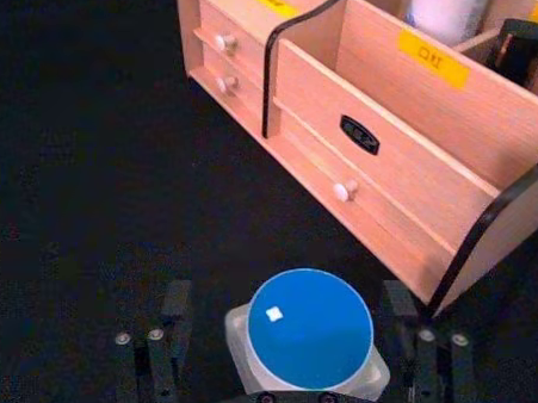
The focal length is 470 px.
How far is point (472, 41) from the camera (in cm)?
28.1
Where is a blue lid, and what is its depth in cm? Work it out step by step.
Location: (309, 322)
Endpoints: (248, 329), (372, 329)
Size in pixels = 372 - 248 = 124 px
Actual size ≈ 5.3 cm
Distance from the camera = focal length × actual size / size in pixels = 470 × 5.3 / 124 = 20.1 cm
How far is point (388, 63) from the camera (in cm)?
30.4
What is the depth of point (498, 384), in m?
0.235
